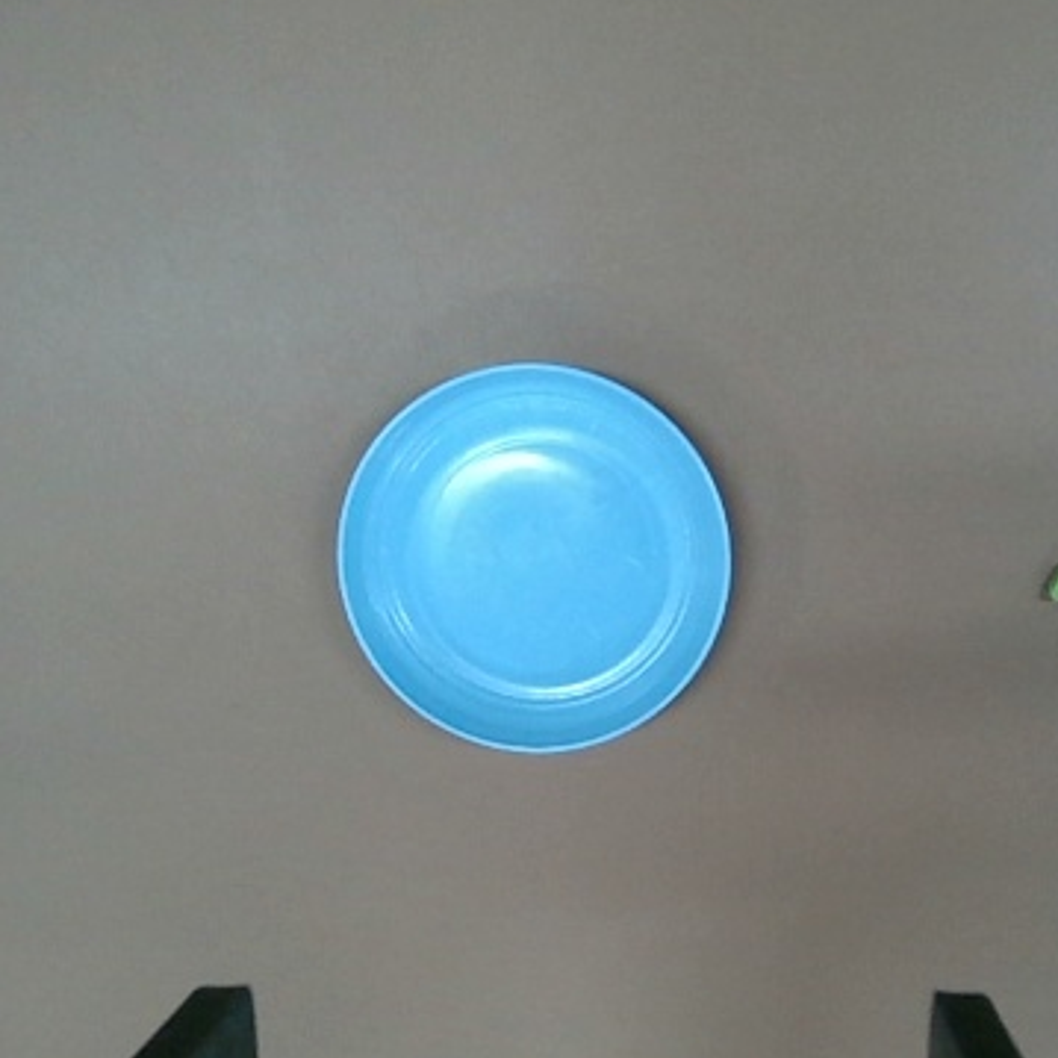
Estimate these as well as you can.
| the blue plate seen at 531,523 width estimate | 200 millimetres |
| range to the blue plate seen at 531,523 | 596 millimetres |
